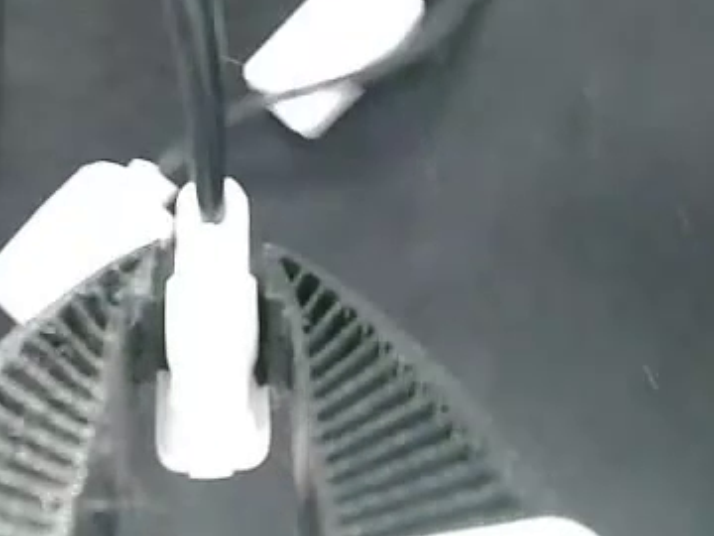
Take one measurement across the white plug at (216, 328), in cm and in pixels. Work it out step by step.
Physical size ≈ 1.2 cm
Edges: (166, 332), (259, 325)
Size in the image = √((259 - 166)² + (332 - 325)²) = 93 px
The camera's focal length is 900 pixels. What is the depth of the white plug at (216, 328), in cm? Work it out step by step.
Depth = focal length · physical size / size in the image = 900 · 1.2 / 93 = 11.6 cm
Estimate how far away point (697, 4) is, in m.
0.27
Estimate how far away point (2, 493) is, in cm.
8.3
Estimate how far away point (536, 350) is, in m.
0.26
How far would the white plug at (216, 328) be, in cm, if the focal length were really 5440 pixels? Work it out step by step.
Depth = focal length · physical size / size in the image = 5440 · 1.2 / 93 = 70.2 cm
